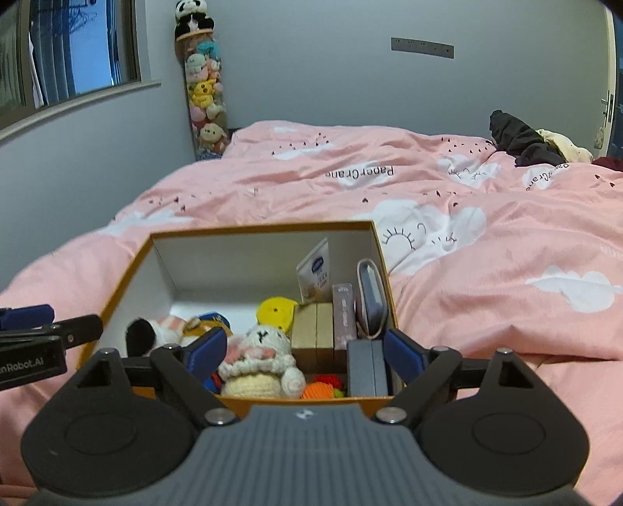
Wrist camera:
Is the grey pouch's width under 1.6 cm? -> nope
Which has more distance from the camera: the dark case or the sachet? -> the sachet
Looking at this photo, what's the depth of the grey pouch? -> roughly 26.7 cm
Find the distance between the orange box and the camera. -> roughly 34.3 cm
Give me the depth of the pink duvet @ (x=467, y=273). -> roughly 29.2 cm
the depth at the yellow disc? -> roughly 36.8 cm
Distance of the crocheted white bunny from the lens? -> roughly 25.5 cm
